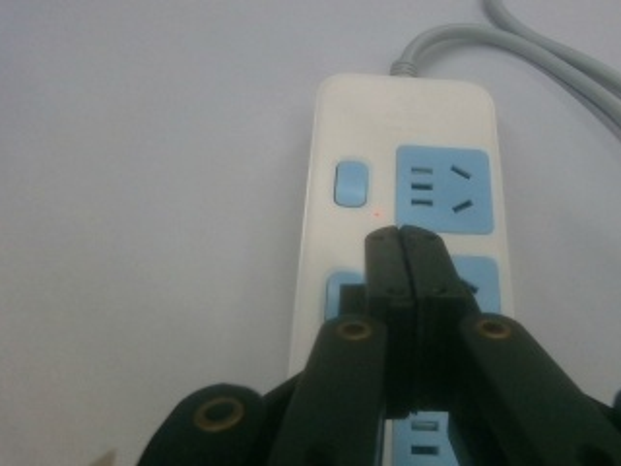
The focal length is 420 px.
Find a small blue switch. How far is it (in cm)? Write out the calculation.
Location: (352, 169)
Edge pixels: (336, 184), (367, 184)
Size in pixels = 367 − 336 = 31 px
Physical size ≈ 1.1 cm
Distance = focal length × physical size / size in pixels = 420 × 1.1 / 31 = 14.9 cm
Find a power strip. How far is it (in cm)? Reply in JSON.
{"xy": [404, 169], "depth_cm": 15.4}
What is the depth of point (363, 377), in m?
0.061
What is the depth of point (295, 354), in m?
0.121
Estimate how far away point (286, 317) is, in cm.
16.1
